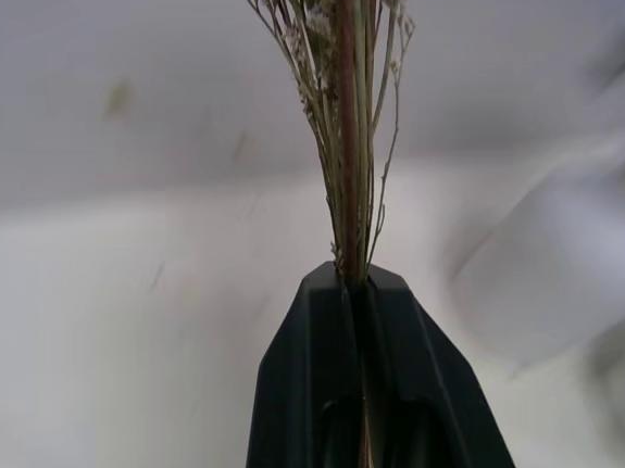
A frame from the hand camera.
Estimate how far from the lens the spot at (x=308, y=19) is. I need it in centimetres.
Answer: 7.8 centimetres
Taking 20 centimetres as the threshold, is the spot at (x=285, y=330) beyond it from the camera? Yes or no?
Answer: no
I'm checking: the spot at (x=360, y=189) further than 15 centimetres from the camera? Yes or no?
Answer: no
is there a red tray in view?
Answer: no
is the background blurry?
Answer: yes, it's blurry
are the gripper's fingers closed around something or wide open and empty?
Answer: closed around something
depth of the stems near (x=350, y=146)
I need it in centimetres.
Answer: 8.1 centimetres
